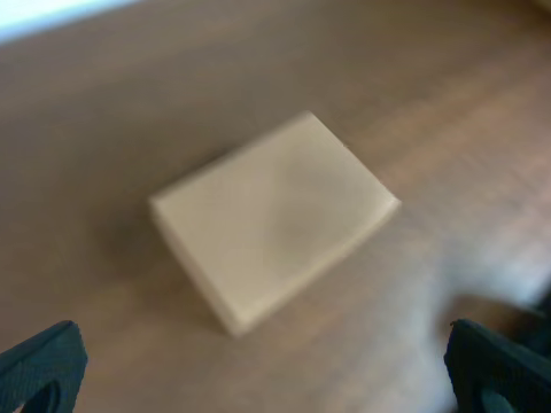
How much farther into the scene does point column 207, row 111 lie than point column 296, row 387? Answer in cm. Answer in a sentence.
Depth-wise, point column 207, row 111 exceeds point column 296, row 387 by 15.1 centimeters.
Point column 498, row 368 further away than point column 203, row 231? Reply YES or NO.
NO
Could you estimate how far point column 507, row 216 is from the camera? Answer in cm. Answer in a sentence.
The photo places point column 507, row 216 at a depth of 51.3 centimeters.
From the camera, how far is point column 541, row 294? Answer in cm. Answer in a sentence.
The distance between the lens and point column 541, row 294 is 46.5 centimeters.
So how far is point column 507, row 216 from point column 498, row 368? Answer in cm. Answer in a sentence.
A string stretched from point column 507, row 216 to point column 498, row 368 would measure 51.7 centimeters.
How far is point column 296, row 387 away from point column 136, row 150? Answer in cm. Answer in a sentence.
The straight-line distance between point column 296, row 387 and point column 136, row 150 is 34.4 centimeters.
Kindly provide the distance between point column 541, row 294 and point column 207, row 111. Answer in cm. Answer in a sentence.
distance from point column 541, row 294 to point column 207, row 111 is roughly 49.8 centimeters
